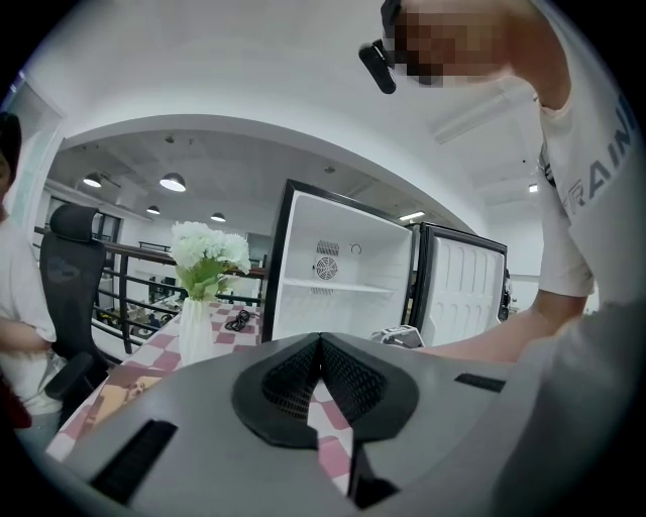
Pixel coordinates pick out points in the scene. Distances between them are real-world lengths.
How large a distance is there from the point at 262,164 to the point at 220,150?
860 mm

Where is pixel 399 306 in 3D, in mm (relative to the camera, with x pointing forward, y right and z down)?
(432, 244, 145)

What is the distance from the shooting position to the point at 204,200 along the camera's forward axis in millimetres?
3908

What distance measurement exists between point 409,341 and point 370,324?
10.82 inches

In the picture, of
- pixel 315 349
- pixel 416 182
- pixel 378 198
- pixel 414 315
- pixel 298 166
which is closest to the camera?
pixel 315 349

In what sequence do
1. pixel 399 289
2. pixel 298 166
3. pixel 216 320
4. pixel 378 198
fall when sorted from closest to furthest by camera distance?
pixel 399 289 → pixel 216 320 → pixel 298 166 → pixel 378 198

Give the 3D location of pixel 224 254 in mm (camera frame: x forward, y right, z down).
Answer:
(229, -158, -8)

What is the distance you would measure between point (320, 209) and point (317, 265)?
0.734 feet

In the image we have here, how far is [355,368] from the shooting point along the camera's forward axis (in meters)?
0.070

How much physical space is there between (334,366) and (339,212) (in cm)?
34.0

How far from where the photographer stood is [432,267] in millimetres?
386

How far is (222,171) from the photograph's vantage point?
9.076 ft

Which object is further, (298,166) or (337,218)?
(298,166)

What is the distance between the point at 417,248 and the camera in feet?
1.390

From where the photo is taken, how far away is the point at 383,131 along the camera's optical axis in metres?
1.382

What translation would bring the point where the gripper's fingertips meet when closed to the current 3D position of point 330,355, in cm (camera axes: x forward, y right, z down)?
(-1.9, -0.1, 1.0)

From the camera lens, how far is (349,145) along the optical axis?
1.201 m

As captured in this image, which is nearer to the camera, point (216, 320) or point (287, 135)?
point (216, 320)

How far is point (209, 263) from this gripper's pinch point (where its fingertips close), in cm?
21.4

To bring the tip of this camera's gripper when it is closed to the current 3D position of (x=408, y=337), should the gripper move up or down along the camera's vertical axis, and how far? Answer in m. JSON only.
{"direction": "down", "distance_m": 0.104}

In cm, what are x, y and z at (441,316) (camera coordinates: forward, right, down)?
(38.0, 37.1, 17.4)

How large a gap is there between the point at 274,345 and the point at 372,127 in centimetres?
205.4

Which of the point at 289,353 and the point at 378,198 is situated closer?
the point at 289,353

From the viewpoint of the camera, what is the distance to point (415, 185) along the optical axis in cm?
153.3

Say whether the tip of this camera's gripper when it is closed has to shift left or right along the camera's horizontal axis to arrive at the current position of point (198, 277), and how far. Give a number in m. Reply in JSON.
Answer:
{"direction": "left", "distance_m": 0.202}

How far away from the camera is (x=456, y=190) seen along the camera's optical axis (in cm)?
200.3

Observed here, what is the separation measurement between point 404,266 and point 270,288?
1.277ft
